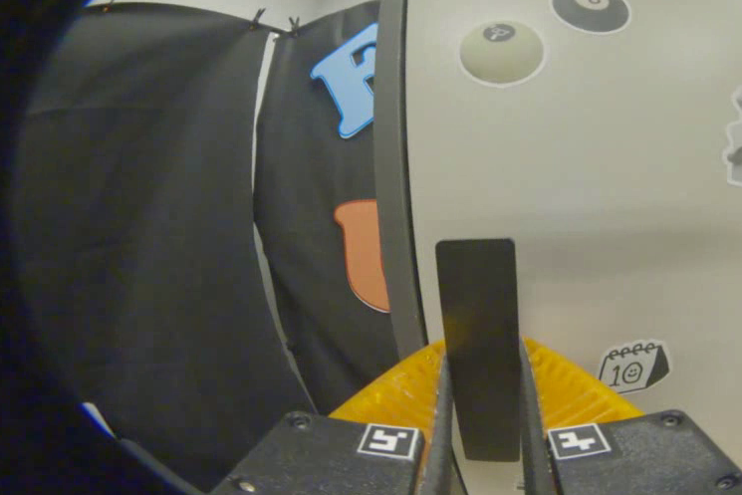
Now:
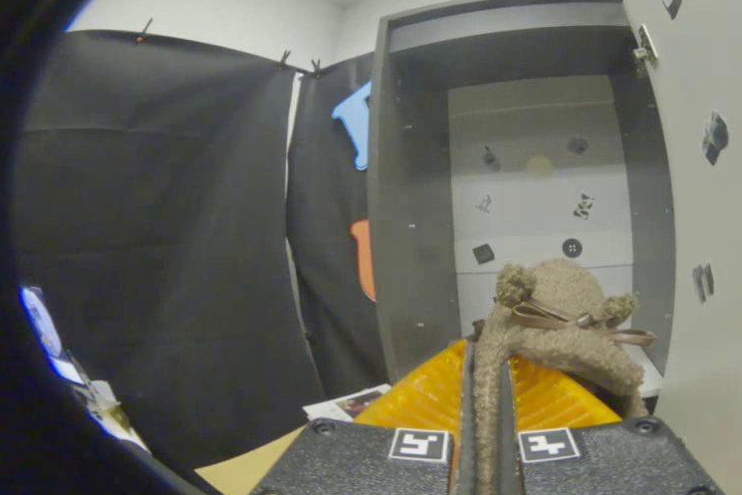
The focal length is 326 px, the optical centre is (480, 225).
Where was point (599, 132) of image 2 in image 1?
hidden
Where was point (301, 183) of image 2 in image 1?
[268, 162]
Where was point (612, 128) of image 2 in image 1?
hidden
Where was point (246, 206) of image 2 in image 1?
[212, 189]
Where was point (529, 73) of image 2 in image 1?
hidden
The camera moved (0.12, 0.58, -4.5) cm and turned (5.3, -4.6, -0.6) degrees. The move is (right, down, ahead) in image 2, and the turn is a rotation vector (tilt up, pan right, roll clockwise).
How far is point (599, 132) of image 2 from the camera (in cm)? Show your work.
Same point in image 1: hidden, so can't triangulate
Estimated depth ≈ 60.4 cm
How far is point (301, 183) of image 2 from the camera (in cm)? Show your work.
Same point in image 1: (268, 162)
Lens distortion: too large to triangulate
Estimated depth ≈ 105.0 cm
